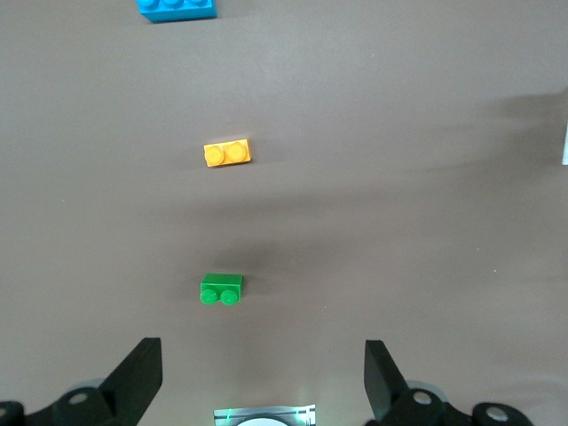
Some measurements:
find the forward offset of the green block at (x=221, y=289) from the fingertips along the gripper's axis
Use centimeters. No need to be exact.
About 37 cm along the axis.
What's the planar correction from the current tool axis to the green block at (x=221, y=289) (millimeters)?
Move the gripper 92 mm left and 84 mm down.
